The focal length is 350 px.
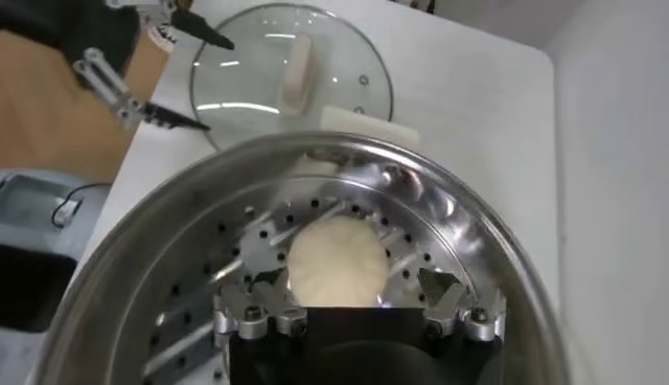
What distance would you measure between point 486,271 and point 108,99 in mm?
339

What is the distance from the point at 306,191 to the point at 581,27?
569mm

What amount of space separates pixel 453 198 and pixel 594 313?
331 mm

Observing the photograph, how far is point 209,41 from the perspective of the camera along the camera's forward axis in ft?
1.185

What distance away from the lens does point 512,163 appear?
51.6 centimetres

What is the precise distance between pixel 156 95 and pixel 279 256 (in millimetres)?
318

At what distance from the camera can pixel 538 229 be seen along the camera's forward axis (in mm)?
489

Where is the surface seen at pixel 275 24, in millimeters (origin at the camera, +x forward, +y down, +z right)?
(520, -259, -95)

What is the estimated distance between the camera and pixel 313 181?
11.39 inches

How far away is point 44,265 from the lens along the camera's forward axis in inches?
29.85

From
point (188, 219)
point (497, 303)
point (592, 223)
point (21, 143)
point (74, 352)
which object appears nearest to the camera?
point (497, 303)

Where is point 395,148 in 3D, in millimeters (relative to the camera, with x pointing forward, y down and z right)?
(243, -34, 40)

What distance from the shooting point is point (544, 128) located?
1.793 feet

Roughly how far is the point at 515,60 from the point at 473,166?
0.752 feet

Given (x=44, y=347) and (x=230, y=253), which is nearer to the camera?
(x=44, y=347)

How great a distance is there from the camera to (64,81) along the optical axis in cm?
115.4

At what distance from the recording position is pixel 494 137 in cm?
52.5

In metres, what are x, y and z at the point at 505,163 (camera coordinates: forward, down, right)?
(0.514, -0.049, 0.249)

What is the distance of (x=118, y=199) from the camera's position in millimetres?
405

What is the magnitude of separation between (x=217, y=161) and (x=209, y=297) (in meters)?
0.102

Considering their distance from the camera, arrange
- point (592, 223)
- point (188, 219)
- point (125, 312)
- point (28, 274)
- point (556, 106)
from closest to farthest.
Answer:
1. point (125, 312)
2. point (188, 219)
3. point (592, 223)
4. point (556, 106)
5. point (28, 274)

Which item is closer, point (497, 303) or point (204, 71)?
point (497, 303)
